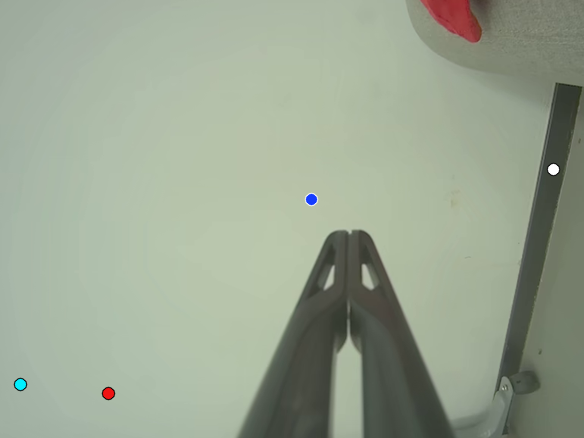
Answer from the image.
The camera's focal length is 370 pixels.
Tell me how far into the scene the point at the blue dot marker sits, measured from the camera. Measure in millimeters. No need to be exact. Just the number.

654

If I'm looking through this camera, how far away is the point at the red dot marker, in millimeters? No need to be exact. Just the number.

784

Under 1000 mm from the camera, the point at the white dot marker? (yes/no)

yes

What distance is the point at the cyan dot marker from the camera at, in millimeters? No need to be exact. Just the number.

760

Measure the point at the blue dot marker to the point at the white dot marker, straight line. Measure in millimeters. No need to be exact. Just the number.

460

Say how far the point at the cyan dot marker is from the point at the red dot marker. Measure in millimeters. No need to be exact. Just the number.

150

